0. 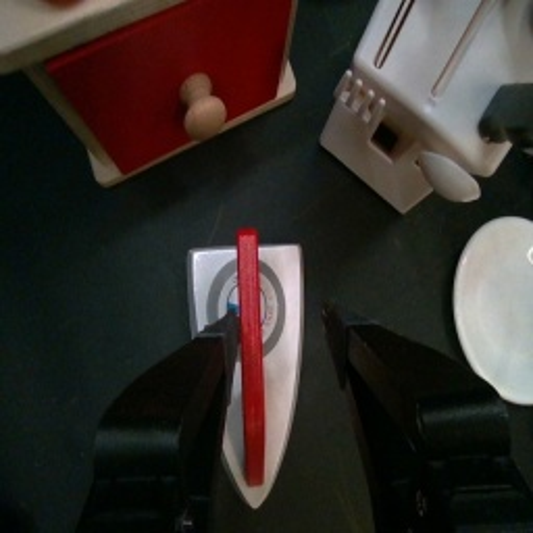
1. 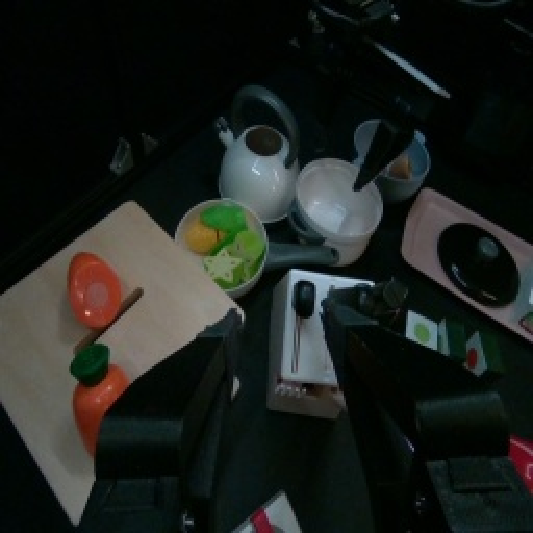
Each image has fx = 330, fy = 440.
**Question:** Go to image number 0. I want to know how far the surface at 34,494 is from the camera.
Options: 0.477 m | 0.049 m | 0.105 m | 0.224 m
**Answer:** 0.224 m

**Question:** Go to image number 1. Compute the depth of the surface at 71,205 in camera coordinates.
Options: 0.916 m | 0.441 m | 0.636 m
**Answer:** 0.441 m

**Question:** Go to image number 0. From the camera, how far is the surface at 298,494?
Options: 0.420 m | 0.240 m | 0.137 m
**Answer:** 0.240 m

